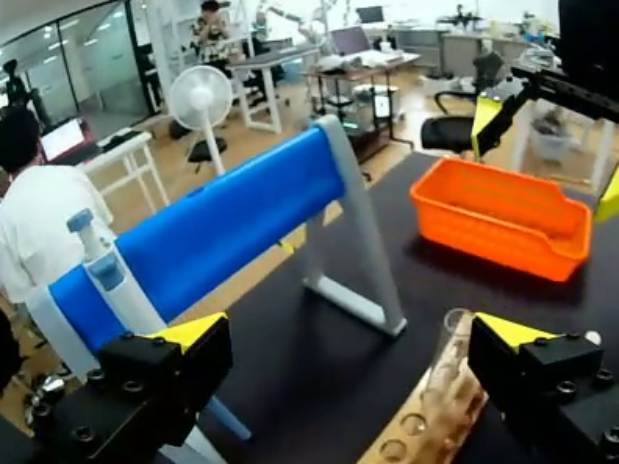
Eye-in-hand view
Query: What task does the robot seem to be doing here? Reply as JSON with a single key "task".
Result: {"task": "handling a clear glass tube at a wooden rack"}
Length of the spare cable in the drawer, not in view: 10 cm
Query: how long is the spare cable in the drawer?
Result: 10 cm
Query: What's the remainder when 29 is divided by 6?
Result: The remainder is 5, since 6 times 4 is 24.
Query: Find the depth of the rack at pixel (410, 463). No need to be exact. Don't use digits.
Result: twenty-one centimetres
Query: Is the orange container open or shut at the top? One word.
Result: Open
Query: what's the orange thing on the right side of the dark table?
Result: a plastic basket
